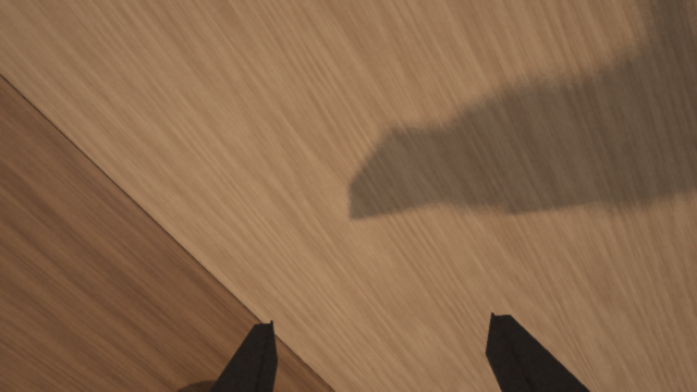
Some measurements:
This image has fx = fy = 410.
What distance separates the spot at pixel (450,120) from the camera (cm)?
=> About 16.5 centimetres
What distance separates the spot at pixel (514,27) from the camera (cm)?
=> About 15.1 centimetres
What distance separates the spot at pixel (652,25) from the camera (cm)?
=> About 15.2 centimetres
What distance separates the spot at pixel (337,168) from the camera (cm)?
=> About 17.2 centimetres
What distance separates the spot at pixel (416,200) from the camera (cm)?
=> About 17.9 centimetres
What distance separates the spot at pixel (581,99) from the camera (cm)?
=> About 16.3 centimetres
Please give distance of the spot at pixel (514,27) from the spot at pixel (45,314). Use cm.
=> About 24.2 centimetres
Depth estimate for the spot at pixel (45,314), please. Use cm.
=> About 19.6 centimetres
